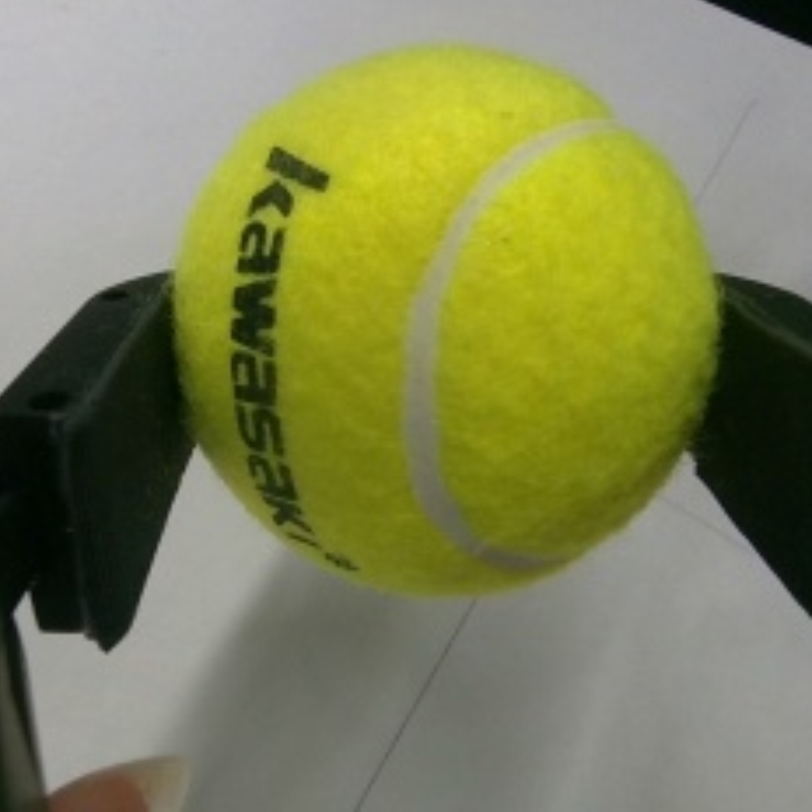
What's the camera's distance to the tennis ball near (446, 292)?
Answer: It's roughly 6.4 cm from the lens.
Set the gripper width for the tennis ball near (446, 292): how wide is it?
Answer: Maybe 5.4 cm.
